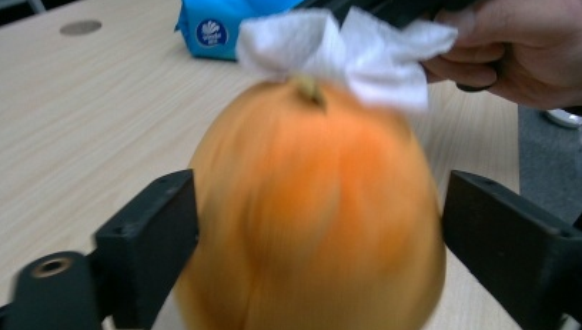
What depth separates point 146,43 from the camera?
374 mm

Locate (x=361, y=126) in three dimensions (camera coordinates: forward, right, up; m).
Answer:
(0.103, 0.024, 0.013)

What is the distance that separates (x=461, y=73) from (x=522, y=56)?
1.16 inches

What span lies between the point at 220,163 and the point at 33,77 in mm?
335

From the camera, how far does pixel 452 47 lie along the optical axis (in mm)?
166

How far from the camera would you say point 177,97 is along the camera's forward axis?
0.297 meters

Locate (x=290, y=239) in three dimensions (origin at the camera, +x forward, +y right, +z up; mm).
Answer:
(91, 0, -22)

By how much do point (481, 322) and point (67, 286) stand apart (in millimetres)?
188

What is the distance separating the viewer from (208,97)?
0.976 feet

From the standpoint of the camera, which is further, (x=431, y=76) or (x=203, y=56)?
(x=203, y=56)

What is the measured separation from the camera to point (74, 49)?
1.185 feet

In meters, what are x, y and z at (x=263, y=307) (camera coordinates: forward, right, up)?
(0.094, -0.008, -0.043)

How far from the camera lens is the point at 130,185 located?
222 mm

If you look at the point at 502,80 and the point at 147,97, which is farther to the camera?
the point at 147,97

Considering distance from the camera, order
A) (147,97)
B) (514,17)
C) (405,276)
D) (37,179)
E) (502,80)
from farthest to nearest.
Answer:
1. (147,97)
2. (37,179)
3. (502,80)
4. (514,17)
5. (405,276)

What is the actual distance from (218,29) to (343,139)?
10.60 inches

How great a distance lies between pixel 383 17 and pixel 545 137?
1480 mm

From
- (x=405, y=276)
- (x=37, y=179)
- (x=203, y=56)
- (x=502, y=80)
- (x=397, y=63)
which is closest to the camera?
(x=405, y=276)

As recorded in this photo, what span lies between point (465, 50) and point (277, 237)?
149mm

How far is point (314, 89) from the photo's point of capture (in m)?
0.110

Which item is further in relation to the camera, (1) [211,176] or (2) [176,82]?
(2) [176,82]

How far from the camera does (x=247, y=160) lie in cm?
10.2

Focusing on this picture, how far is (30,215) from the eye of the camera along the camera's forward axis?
0.204 m
